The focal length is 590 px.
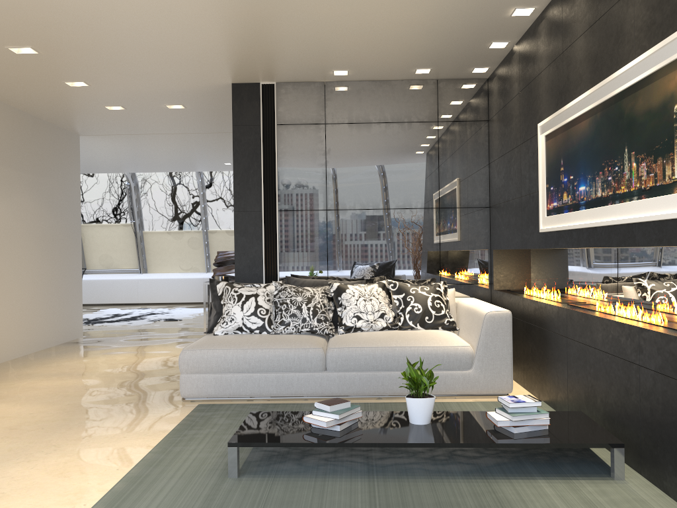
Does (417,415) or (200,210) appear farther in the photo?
(200,210)

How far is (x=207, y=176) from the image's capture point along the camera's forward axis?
1344 cm

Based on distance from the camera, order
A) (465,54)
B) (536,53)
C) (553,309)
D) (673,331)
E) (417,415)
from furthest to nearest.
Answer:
1. (465,54)
2. (536,53)
3. (553,309)
4. (417,415)
5. (673,331)

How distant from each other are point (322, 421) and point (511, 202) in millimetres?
2931

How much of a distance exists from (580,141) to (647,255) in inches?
31.9

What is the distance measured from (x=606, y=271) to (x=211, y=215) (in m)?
10.9

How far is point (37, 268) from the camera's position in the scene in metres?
7.24

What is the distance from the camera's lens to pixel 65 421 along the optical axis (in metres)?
4.12

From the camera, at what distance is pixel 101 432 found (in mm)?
3855

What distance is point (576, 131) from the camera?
145 inches

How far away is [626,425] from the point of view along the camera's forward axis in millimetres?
3096

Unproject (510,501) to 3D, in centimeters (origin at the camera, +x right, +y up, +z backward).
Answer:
(78, -113, -266)

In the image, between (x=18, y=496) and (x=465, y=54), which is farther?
(x=465, y=54)

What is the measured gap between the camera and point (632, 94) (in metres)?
2.96

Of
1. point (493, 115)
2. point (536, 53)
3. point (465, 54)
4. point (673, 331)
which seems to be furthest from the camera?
point (493, 115)

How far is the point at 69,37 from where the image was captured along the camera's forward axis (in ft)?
15.3

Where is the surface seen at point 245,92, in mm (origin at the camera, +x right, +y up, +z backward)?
(-947, 1648, -5978)

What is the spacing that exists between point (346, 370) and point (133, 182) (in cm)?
1035

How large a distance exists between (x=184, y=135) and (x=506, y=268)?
16.8 ft

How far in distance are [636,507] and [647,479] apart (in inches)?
14.2

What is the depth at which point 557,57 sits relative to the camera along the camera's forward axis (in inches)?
158

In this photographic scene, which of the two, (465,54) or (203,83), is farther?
(203,83)

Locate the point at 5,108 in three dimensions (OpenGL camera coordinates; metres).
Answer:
(-3.76, 1.65, -6.62)
